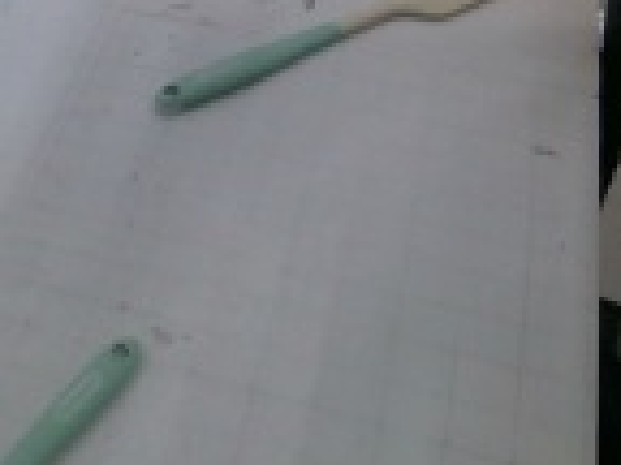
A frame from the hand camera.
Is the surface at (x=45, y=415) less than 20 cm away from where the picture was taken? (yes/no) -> no
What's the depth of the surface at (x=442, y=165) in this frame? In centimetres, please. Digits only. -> 45.1
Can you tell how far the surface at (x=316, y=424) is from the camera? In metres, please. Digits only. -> 0.372
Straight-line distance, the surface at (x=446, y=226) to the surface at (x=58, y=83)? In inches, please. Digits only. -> 7.8
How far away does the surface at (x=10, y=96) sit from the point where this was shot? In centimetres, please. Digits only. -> 45.0
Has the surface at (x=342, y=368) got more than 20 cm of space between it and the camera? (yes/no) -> yes
